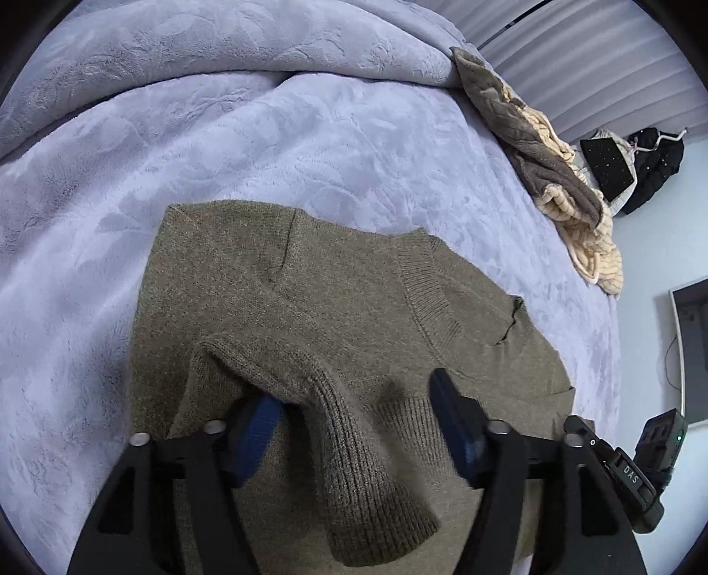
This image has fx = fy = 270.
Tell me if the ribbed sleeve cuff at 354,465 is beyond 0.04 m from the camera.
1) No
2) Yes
2)
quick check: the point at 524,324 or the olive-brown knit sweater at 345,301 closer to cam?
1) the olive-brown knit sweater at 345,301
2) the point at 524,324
1)
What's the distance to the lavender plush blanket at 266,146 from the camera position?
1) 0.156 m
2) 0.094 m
1)
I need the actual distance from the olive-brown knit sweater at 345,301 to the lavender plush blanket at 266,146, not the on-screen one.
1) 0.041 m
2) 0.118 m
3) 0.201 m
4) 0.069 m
2)
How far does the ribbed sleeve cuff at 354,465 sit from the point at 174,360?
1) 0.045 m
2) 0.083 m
2)
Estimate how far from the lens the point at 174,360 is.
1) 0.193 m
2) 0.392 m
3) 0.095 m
3)
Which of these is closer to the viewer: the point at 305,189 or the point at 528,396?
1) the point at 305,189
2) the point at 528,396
1)
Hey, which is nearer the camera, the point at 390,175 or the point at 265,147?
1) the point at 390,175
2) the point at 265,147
2)
